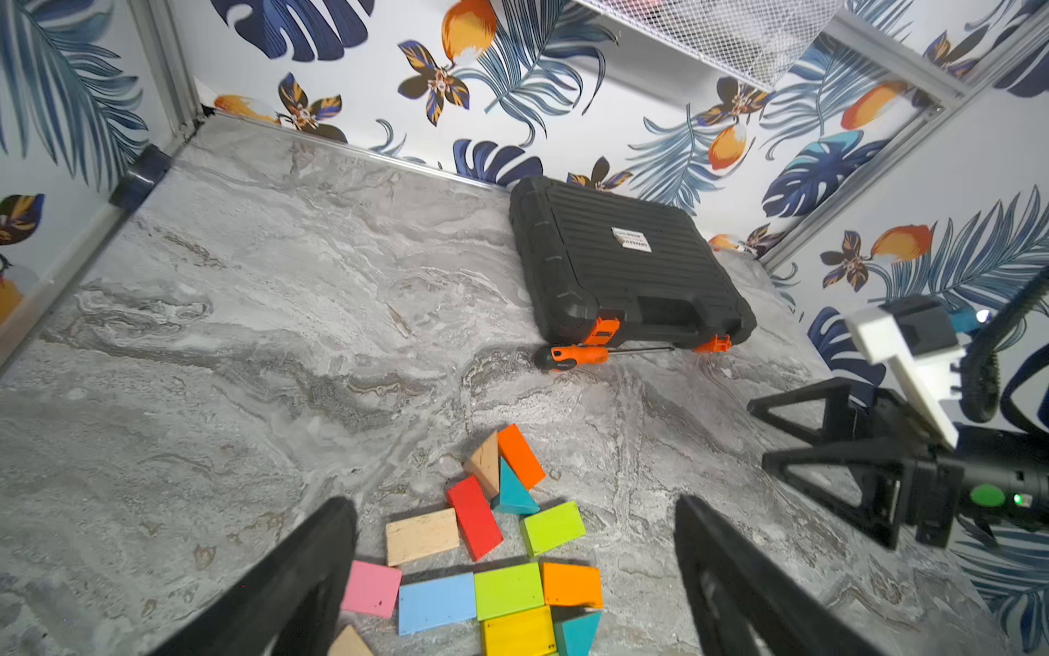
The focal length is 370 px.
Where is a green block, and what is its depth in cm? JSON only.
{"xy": [508, 589], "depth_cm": 31.3}
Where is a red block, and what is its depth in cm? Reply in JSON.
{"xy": [482, 534], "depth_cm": 32.9}
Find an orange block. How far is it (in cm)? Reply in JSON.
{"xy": [522, 461], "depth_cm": 38.2}
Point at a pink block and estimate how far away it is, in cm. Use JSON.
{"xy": [373, 586], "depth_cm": 28.1}
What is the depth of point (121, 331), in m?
0.33
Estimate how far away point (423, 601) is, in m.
0.29
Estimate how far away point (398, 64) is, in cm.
55.6
